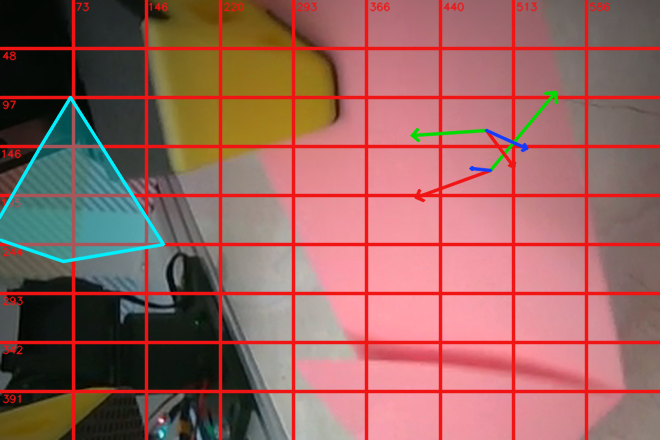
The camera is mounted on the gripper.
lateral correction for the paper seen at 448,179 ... 0.3 inches to the right
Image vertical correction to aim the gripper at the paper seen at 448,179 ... Up
